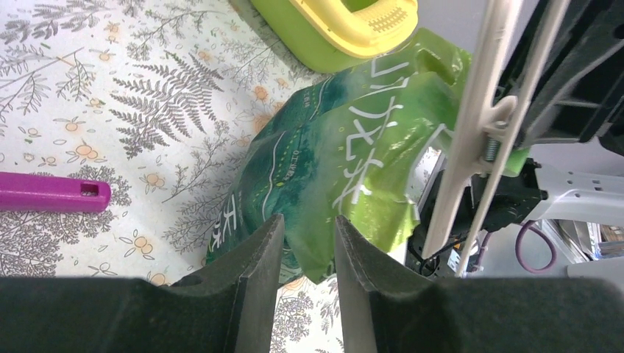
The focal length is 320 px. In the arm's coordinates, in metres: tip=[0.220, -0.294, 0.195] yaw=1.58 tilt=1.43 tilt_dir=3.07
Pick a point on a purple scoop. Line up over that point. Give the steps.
Purple scoop: pixel (31, 193)
Spot straight below the gripper: (203, 288)
Gap right in the image: about -0.138 m
Gap up in the image: about 0.043 m
Image right, in the arm's axes = (cos(yaw), sin(yaw)) = (cos(1.58), sin(1.58)) = (-0.009, 1.000)
Image up, in the arm's axes = (-sin(yaw), cos(yaw)) = (-1.000, -0.009)
Move = gap right * image right + gap up * image up = -0.138 * (-0.009, 1.000) + 0.043 * (-1.000, -0.009) = (-0.042, -0.138) m
Target = tip + move = (0.220, -0.294) + (-0.042, -0.138) = (0.178, -0.432) m
Length of the move = sqrt((-0.042)^2 + (-0.138)^2) = 0.144 m
Lined up to begin with (within 0.02 m)? 0.144 >= 0.02, so no
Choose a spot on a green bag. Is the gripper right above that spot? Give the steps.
Green bag: pixel (338, 147)
Spot straight below the gripper: (203, 288)
Gap right in the image: about 0.032 m
Gap up in the image: about 0.065 m
Image right, in the arm's axes = (cos(yaw), sin(yaw)) = (cos(1.58), sin(1.58)) = (-0.009, 1.000)
Image up, in the arm's axes = (-sin(yaw), cos(yaw)) = (-1.000, -0.009)
Move = gap right * image right + gap up * image up = 0.032 * (-0.009, 1.000) + 0.065 * (-1.000, -0.009) = (-0.065, 0.031) m
Target = tip + move = (0.220, -0.294) + (-0.065, 0.031) = (0.155, -0.263) m
Length of the move = sqrt((-0.065)^2 + 0.031^2) = 0.072 m
Lined up (within 0.02 m)? 0.072 >= 0.02, so no
